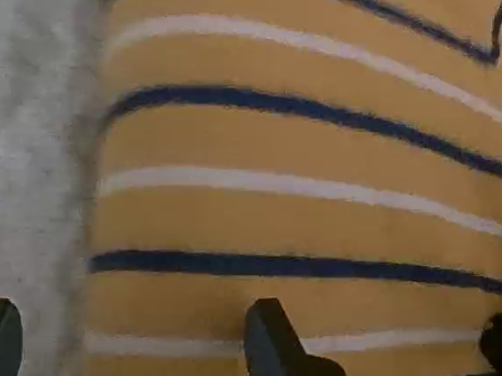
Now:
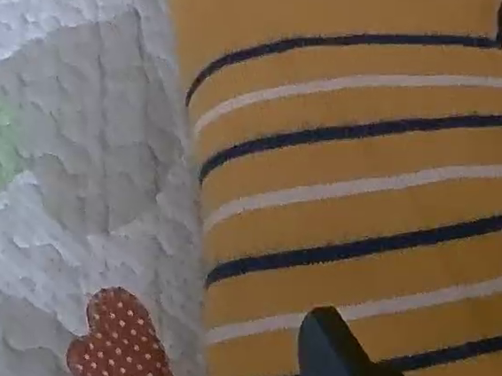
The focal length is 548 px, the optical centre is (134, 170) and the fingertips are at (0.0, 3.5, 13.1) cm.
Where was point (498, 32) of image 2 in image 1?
[492, 46]
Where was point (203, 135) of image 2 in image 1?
[131, 52]
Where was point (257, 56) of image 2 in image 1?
out of view
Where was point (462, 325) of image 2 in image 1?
[383, 374]
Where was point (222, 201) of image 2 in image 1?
[152, 159]
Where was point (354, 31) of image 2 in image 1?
out of view
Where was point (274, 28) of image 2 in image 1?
out of view
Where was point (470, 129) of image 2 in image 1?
[446, 156]
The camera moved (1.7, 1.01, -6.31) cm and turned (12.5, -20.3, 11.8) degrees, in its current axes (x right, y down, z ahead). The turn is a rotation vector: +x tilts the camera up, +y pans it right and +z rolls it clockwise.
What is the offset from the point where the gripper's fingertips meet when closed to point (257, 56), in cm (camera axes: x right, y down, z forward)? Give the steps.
In image 1: out of view, so can't triangulate
Estimated depth ≈ 22.1 cm
Right of the camera ≈ 5.1 cm
Down from the camera ≈ -4.8 cm
From the fingertips = (right, down, depth) - fingertips = (5.1, -4.8, 22.1) - (0.0, 3.5, 13.1) = (5.1, -8.3, 9.0) cm
Between the fingers? no
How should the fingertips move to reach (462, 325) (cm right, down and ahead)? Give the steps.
In image 1: (383, 374)
Lens distortion: significant, but it mostly cancels in the depth
Without the rotation = (383, 374) rotated by (-12.5, 20.3, -11.8) degrees = (813, 512)
Disparity in x = 813 - 462 = 351 px
Pixels from centre = 813 - 134 = 679 px
Depth = (focal length * move right - pixels from centre * move ahead) / disparity = (548 * 1.7 - 679 * (-6.31)) / 351 = (931.6 - (-4284.49)) / 351 = 5216.09 / 351 = 14.9 cm
Right of the camera ≈ 10.6 cm
Down from the camera ≈ 5.0 cm
From the fingertips = (right, down, depth) - fingertips = (10.6, 5.0, 14.9) - (0.0, 3.5, 13.1) = (10.6, 1.5, 1.8) cm
Between the fingers? no
